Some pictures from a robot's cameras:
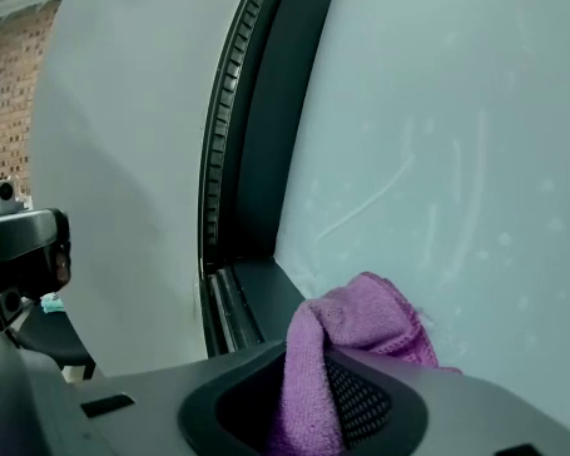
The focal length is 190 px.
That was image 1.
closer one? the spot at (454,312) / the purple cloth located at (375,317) the spot at (454,312)
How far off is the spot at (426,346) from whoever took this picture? around 77 millimetres
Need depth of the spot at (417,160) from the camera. around 80 millimetres
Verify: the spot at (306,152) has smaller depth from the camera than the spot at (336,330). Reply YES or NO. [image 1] NO
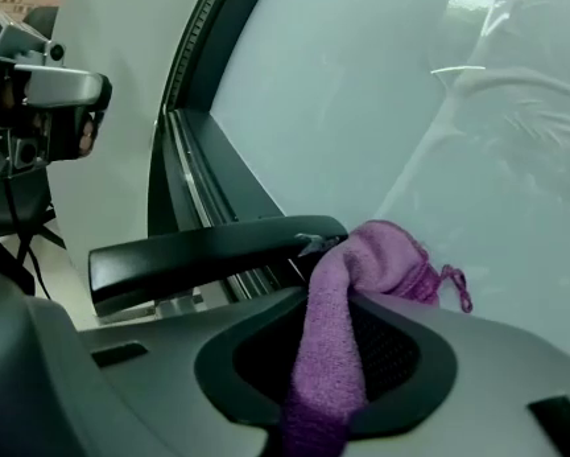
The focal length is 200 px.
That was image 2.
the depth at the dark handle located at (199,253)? around 75 millimetres
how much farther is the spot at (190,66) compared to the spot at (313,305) around 191 millimetres
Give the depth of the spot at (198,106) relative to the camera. around 350 millimetres
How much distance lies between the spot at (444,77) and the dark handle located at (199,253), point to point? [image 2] around 168 millimetres
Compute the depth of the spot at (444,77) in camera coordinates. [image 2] around 77 millimetres
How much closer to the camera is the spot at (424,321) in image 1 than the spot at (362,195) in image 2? 63 millimetres
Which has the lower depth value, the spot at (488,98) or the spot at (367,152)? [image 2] the spot at (488,98)
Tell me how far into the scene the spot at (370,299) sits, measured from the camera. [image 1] around 97 millimetres
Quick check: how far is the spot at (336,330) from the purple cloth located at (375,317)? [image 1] around 23 millimetres
